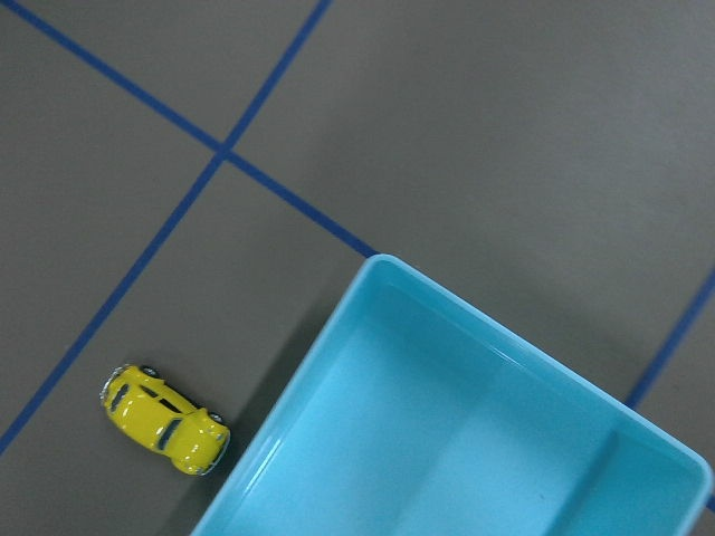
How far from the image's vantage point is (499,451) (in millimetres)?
411

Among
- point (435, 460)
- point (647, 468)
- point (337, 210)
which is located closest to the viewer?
point (647, 468)

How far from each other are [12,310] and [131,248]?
0.123 m

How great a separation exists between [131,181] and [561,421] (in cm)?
42.1

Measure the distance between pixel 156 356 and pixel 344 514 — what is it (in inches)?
8.16

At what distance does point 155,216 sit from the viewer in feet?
1.509

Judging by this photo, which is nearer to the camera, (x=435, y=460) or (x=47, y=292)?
(x=435, y=460)

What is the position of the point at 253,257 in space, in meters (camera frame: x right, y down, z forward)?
(-0.091, -0.008, 0.450)

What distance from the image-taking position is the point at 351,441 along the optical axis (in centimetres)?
42.3

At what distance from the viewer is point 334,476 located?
16.59 inches

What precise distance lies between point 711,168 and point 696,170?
0.47 inches

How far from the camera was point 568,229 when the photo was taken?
43.1 cm

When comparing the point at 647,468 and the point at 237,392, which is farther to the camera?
the point at 237,392

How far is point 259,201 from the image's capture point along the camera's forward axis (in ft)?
1.490

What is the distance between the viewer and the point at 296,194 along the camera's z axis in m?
0.452

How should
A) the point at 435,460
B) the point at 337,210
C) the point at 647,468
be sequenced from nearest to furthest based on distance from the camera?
the point at 647,468, the point at 435,460, the point at 337,210

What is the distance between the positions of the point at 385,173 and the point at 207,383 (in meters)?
0.238

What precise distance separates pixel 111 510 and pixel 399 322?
296 millimetres

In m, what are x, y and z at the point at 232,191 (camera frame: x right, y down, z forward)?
(-0.111, -0.066, 0.457)

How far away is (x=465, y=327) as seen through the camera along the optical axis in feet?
1.381

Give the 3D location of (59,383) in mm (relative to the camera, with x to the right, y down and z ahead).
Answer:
(-263, 104, 454)

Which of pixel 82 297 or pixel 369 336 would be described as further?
pixel 82 297

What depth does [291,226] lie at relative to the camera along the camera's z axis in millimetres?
450
